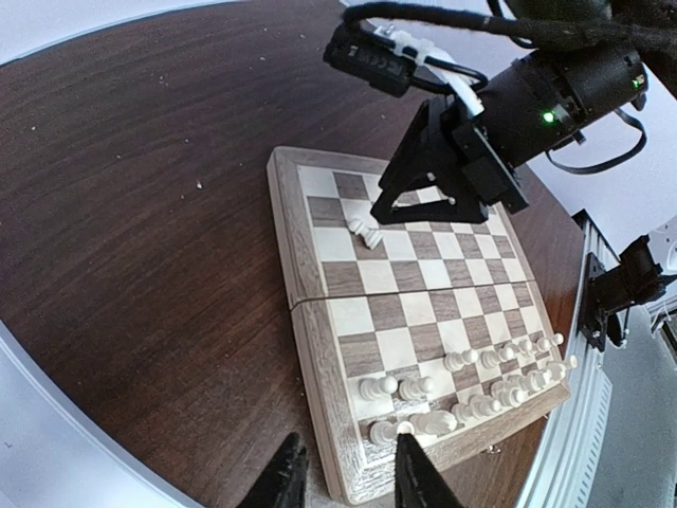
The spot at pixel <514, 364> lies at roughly 30.7 cm from the camera.
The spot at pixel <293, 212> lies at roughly 27.2 cm from the camera.
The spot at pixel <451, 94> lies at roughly 20.0 cm from the camera.
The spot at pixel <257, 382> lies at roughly 22.7 cm from the camera.
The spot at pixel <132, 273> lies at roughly 22.0 cm from the camera.
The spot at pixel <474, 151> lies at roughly 17.4 cm from the camera.
